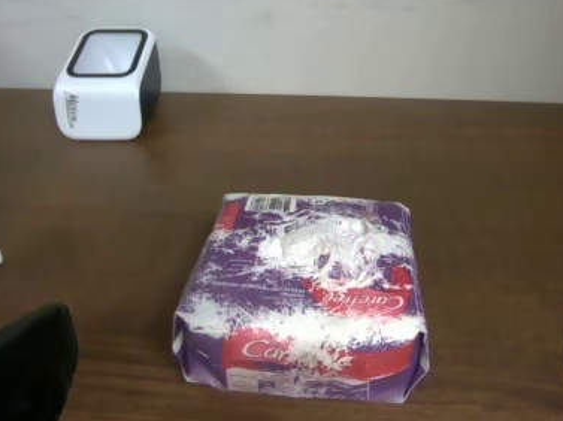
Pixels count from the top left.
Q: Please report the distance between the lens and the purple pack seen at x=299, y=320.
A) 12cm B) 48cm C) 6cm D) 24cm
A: D
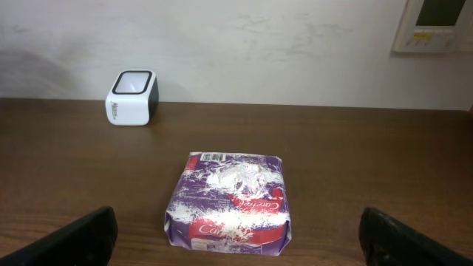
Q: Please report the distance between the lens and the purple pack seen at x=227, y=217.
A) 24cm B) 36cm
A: A
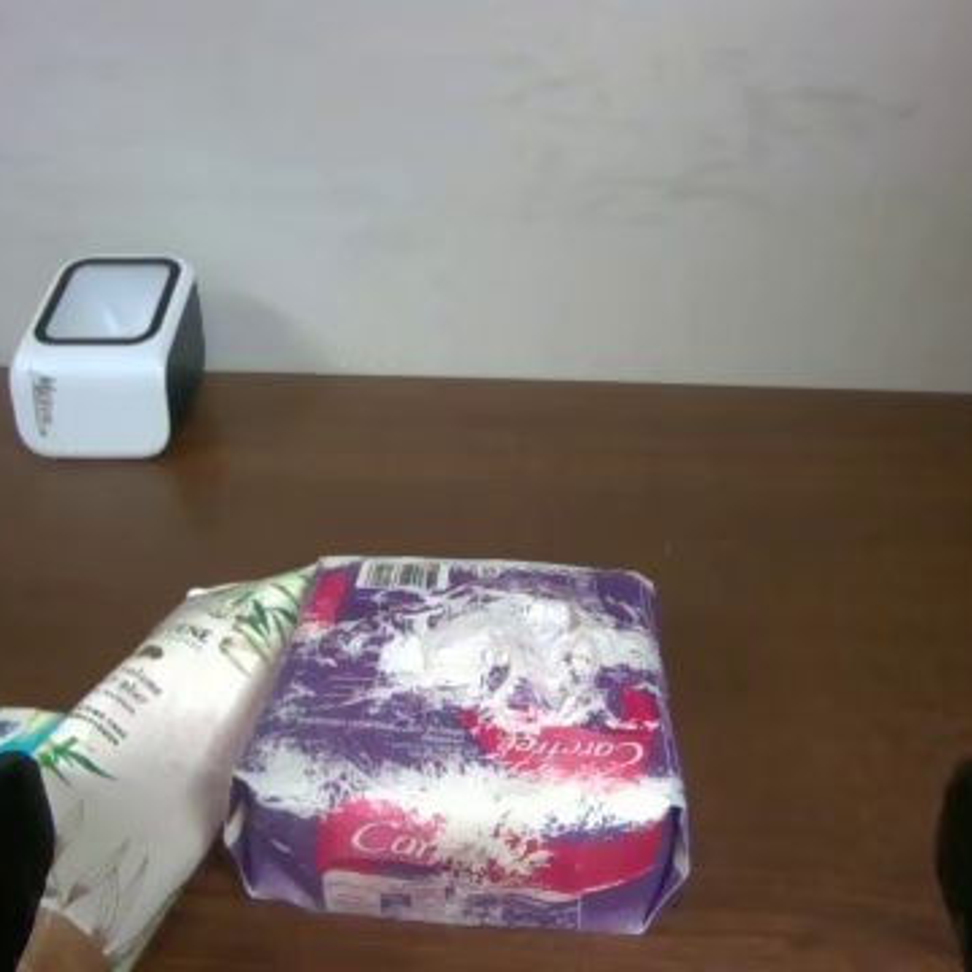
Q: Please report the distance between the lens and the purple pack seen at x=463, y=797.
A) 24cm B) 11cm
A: A
